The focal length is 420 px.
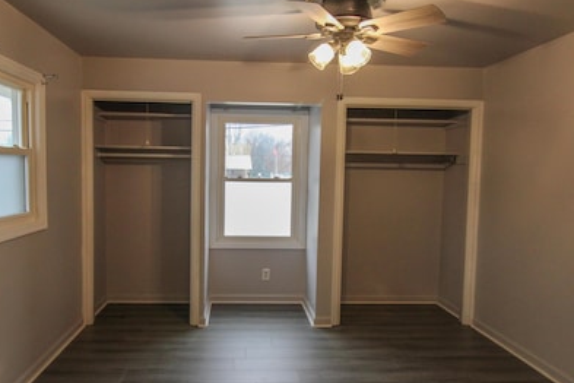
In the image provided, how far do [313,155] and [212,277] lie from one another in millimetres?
1710

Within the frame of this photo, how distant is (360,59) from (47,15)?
2.00 metres

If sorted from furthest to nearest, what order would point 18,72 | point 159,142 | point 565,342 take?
point 159,142, point 565,342, point 18,72

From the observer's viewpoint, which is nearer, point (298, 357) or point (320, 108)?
point (298, 357)

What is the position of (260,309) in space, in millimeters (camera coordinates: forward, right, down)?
(4377, -290, 1242)

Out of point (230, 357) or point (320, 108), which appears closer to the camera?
point (230, 357)

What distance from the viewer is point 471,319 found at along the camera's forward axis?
4162 millimetres

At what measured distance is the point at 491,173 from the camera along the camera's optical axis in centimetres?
395

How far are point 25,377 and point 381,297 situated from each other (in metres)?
3.52

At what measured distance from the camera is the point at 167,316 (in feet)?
13.2

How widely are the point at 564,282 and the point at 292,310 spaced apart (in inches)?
92.2

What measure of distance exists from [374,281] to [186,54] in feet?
10.0

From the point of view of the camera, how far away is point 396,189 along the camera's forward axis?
4.73m

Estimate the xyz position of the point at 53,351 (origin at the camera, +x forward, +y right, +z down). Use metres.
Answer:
(3.01, -1.79, 1.22)

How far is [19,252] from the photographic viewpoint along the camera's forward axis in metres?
2.50

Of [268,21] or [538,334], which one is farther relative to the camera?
[538,334]

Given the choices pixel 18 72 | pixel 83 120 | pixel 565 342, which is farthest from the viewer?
pixel 83 120

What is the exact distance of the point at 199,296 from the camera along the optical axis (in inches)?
150

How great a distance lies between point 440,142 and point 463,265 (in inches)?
53.2

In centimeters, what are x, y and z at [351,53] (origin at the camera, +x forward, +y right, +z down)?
(230, 33, -72)

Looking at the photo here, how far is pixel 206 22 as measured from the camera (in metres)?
2.77

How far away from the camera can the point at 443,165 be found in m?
4.73

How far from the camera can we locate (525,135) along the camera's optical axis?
138 inches
